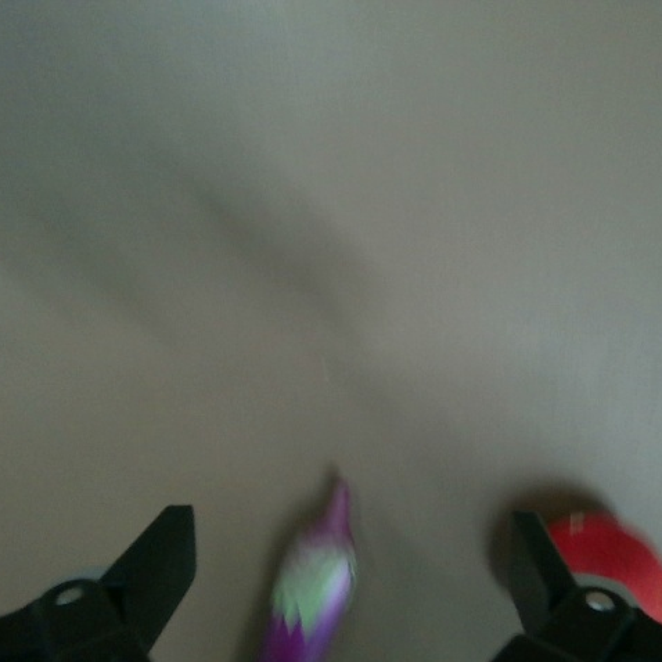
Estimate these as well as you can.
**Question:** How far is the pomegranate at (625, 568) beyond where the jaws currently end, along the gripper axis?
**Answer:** 74 millimetres

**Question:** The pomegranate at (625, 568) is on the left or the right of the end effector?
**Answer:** Right

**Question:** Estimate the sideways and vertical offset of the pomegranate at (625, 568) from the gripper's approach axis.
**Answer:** Right by 119 millimetres, down by 49 millimetres

